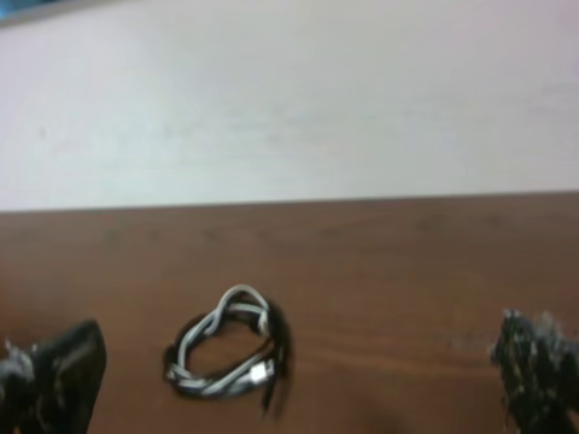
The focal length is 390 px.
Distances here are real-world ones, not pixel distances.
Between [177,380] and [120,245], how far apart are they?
35.1cm

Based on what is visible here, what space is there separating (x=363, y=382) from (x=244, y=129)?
44.4 cm

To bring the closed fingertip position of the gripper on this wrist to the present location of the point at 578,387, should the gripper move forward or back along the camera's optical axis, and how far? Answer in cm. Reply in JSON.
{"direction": "back", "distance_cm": 2.7}

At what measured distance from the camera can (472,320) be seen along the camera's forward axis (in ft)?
1.259

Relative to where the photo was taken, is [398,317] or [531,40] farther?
[531,40]

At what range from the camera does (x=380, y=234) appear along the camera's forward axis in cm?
54.8

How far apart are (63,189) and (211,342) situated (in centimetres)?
58.7

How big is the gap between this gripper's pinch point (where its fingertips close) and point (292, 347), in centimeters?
31.5

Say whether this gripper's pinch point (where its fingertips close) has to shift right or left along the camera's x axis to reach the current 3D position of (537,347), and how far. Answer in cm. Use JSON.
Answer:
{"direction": "right", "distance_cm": 5.1}

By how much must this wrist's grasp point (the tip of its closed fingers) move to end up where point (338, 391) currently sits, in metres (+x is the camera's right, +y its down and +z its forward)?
(0.042, 0.118, 0.247)

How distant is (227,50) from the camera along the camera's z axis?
0.595 metres

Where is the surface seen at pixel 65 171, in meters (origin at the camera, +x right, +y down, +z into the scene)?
(-0.452, -0.092, 0.791)

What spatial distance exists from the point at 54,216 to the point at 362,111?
0.659 m

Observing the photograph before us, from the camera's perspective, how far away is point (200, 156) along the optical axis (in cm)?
69.3

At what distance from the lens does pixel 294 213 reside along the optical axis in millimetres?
642

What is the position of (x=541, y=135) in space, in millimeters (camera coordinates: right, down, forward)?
(353, -114, 542)

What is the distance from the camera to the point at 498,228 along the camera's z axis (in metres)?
0.511

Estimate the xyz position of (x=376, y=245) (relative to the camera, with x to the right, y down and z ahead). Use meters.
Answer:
(0.118, 0.038, 0.526)

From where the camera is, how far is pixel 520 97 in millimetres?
526

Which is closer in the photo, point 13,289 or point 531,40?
point 531,40

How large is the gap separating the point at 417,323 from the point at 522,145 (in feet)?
1.099

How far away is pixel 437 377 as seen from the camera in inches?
13.22

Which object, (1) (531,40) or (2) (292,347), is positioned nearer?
(2) (292,347)

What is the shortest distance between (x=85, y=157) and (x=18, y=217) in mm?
235

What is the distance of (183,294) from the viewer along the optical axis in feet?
1.649

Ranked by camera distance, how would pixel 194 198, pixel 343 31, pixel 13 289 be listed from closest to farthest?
1. pixel 343 31
2. pixel 13 289
3. pixel 194 198

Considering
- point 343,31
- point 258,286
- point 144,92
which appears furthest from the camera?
point 144,92
